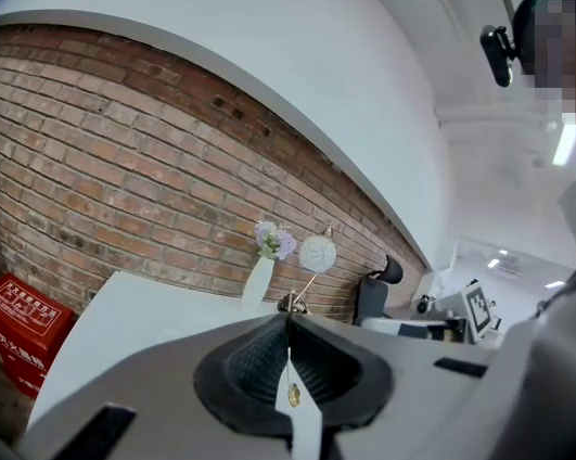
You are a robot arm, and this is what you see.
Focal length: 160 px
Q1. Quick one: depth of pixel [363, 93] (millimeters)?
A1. Approx. 574 millimeters.

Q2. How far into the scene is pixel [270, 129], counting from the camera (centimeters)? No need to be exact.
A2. Approx. 55 centimeters.

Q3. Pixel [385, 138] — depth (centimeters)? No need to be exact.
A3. Approx. 70 centimeters.

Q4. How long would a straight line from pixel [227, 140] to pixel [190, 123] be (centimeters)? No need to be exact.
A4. Approx. 13 centimeters.

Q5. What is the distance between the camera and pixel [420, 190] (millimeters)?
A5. Approx. 1075 millimeters.

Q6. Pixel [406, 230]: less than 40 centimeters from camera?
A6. No.

